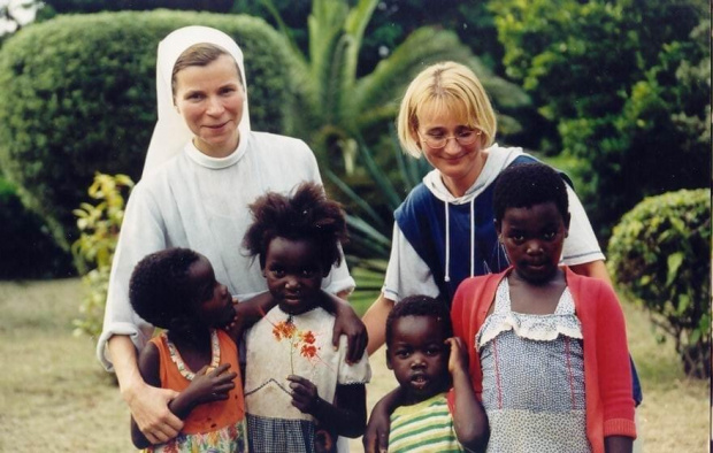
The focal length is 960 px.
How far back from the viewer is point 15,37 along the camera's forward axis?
5980 mm

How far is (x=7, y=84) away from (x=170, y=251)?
12.7 feet

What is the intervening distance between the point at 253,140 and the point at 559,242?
1.03 meters

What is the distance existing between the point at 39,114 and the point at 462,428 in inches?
159

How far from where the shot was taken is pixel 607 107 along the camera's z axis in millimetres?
6102

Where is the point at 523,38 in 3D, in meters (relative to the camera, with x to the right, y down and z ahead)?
(1.13, -1.26, 6.49)

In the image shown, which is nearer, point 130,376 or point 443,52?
point 130,376

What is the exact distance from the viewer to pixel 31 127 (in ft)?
19.2

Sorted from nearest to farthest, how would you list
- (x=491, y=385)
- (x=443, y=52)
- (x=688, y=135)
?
(x=491, y=385) → (x=688, y=135) → (x=443, y=52)

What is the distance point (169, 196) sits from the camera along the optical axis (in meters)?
2.96

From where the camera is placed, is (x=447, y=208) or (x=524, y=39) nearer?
(x=447, y=208)

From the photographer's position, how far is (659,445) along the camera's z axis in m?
4.92

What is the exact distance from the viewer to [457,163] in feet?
9.43

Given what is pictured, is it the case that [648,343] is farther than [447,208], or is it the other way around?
[648,343]

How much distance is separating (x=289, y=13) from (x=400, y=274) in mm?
5415

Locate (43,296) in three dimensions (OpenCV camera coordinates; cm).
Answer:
(-262, 58, 807)

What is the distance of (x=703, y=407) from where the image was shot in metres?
5.43

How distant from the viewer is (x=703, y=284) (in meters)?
5.48

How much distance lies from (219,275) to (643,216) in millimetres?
3275

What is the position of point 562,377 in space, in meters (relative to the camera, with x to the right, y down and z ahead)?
(0.55, 0.40, 2.58)

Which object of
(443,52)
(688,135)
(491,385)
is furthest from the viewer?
(443,52)

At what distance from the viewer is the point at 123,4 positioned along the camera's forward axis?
545 cm

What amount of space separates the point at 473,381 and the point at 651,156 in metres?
3.81
